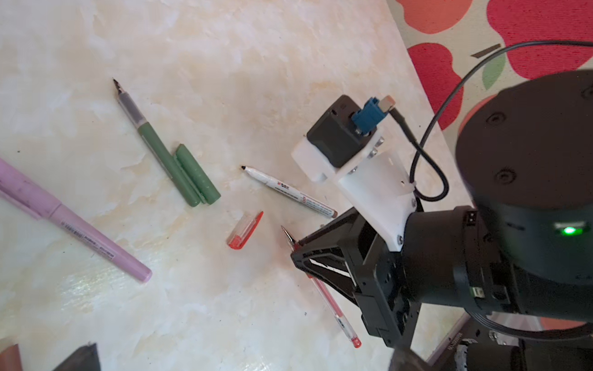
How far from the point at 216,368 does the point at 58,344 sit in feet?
0.384

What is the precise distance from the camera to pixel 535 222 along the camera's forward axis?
0.400ft

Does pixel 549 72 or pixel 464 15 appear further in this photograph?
pixel 464 15

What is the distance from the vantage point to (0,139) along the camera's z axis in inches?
7.05

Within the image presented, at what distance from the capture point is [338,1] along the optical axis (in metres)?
0.549

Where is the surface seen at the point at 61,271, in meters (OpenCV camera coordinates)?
(-0.161, 0.055, 0.184)

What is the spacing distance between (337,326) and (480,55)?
57.6cm

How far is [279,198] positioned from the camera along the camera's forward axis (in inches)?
13.10

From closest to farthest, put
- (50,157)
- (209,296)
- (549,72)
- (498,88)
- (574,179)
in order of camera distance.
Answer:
(574,179), (50,157), (209,296), (549,72), (498,88)

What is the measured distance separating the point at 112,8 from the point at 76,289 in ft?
0.779

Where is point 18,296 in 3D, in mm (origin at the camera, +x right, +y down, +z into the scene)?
(-176, 66, 165)

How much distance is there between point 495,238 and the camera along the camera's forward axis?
0.151 metres

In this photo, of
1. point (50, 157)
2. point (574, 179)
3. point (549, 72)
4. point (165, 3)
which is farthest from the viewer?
point (549, 72)

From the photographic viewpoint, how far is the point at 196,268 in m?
0.249

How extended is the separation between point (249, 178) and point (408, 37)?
1.943 feet

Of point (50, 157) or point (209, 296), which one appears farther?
point (209, 296)

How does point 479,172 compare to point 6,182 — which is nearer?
point 479,172

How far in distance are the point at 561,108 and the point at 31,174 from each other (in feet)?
0.942

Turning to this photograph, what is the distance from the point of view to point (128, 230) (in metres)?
0.220

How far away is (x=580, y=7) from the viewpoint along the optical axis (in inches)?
22.19

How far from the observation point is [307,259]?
0.901 ft

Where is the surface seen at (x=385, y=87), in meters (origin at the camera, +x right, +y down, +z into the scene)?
(0.146, -0.158, 0.564)

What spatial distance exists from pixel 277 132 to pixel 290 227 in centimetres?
10.6
